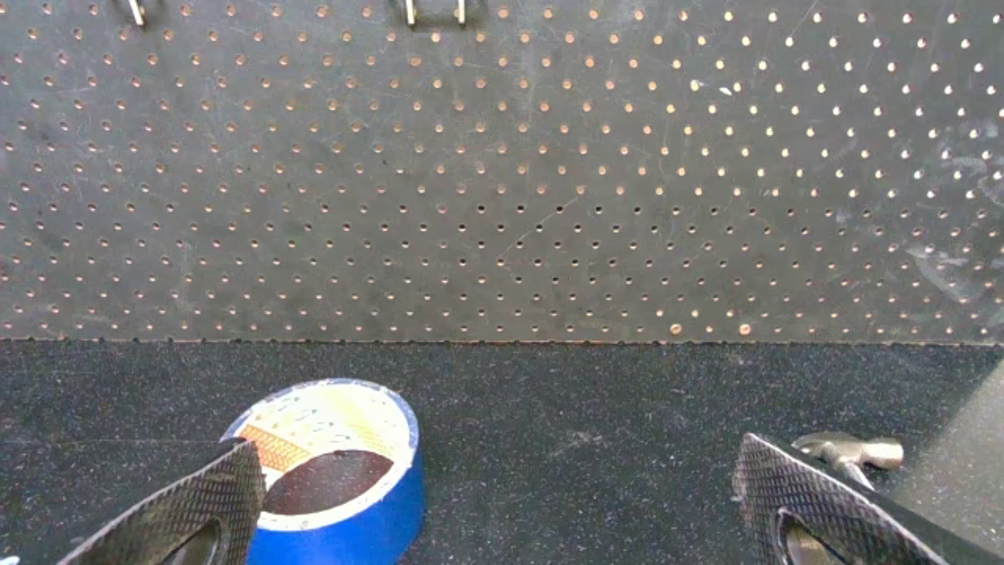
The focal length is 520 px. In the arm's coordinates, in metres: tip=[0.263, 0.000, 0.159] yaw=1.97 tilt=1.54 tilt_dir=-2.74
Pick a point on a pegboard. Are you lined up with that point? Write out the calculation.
Pegboard: at (570, 170)
Spot straight below the gripper: below the picture
Error right in the picture ≈ 0.041 m
Error up in the picture ≈ 0.250 m
Picture right, in the arm's axes = (cos(yaw), sin(yaw)) = (cos(1.97), sin(1.97)) = (-0.389, 0.921)
Picture up, in the arm's axes = (-sin(yaw), cos(yaw)) = (-0.921, -0.389)
Move = error right × picture right + error up × picture up = 0.041 × (-0.389, 0.921) + 0.250 × (-0.921, -0.389) = (-0.246, -0.059) m
Goal = tip + move = (0.263, 0.000) + (-0.246, -0.059) = (0.017, -0.059) m
Distance to move = √((-0.246)² + (-0.059)²) = 0.253 m
Lined up (within 0.02 m)? 0.253 ≥ 0.02, so no
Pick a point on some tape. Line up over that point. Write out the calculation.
Tape: at (330, 416)
Spot straight below the gripper: below the picture
Error right in the picture ≈ -0.093 m
Error up in the picture ≈ 0.135 m
Picture right, in the arm's axes = (cos(yaw), sin(yaw)) = (cos(1.97), sin(1.97)) = (-0.389, 0.921)
Picture up, in the arm's axes = (-sin(yaw), cos(yaw)) = (-0.921, -0.389)
Move = error right × picture right + error up × picture up = -0.093 × (-0.389, 0.921) + 0.135 × (-0.921, -0.389) = (-0.088, -0.138) m
Goal = tip + move = (0.263, 0.000) + (-0.088, -0.138) = (0.175, -0.138) m
Distance to move = √((-0.088)² + (-0.138)²) = 0.164 m
Lined up already (within 0.02 m)? 0.164 ≥ 0.02, so no
